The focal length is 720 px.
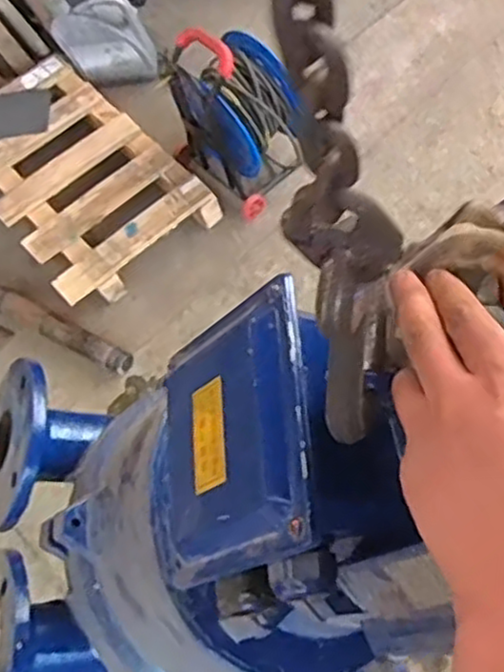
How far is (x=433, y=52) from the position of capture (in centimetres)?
195.3

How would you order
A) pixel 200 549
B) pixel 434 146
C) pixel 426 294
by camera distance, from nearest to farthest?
pixel 426 294 < pixel 200 549 < pixel 434 146

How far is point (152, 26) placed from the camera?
2202mm

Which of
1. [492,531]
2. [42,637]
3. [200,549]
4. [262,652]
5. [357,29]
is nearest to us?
[492,531]

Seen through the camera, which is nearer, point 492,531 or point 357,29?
point 492,531

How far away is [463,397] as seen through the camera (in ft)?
1.010

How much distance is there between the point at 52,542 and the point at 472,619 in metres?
0.512

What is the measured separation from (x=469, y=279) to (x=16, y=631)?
516mm

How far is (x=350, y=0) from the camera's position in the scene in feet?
6.672

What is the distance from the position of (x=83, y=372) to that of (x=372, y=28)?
1.243 metres

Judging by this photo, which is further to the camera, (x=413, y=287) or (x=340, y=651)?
(x=340, y=651)

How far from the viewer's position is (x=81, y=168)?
186.2 centimetres

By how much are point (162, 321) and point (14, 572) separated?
1126 mm

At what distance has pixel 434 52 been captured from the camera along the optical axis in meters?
1.954

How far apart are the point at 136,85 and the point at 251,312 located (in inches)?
69.00

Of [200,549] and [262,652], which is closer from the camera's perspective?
[200,549]

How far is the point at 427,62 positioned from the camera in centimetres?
194.4

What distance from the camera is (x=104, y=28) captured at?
1893 millimetres

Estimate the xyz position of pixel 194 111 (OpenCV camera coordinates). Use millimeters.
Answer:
(-123, -523, 1664)

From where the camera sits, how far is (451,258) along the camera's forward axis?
14.61 inches

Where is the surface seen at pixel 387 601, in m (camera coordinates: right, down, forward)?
(0.096, 0.183, 0.498)

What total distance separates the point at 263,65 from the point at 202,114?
18.2cm

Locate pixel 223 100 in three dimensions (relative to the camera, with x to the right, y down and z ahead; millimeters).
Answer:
(-56, -535, 1616)
